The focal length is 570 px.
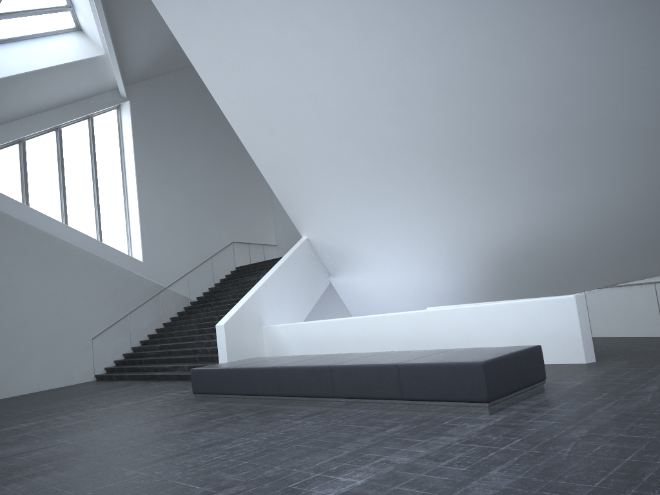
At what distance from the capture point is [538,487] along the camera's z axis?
12.3 ft

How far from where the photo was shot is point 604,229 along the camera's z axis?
36.6 ft

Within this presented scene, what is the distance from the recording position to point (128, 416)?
30.1 ft

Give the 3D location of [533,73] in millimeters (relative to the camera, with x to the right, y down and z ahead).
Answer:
(3227, -2766, 9069)

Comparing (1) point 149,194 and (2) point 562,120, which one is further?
(1) point 149,194

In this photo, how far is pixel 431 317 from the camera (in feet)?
36.3

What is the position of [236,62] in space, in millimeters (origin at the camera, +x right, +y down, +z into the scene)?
(-2101, -4136, 12802)

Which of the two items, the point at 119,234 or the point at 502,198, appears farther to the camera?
the point at 119,234

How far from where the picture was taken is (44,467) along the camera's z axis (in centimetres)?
611

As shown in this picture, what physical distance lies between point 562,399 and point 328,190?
9.85 metres

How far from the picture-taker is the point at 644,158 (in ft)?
30.6

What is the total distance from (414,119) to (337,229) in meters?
6.11

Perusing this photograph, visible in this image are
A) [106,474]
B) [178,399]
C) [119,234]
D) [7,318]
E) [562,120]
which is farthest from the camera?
[119,234]

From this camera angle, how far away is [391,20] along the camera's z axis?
380 inches

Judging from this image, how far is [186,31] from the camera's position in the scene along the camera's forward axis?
1278 centimetres

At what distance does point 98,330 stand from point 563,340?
14.0 m

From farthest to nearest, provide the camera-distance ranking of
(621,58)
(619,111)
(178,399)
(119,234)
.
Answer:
(119,234) > (178,399) > (619,111) > (621,58)

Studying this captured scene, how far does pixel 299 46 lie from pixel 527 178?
5175mm

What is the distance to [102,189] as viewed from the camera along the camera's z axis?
64.4 feet

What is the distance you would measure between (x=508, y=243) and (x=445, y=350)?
601 cm

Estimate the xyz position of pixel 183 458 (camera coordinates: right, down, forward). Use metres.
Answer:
(-1.48, 2.13, 5.77)

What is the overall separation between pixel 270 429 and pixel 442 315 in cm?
511

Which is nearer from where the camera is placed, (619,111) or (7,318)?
(619,111)
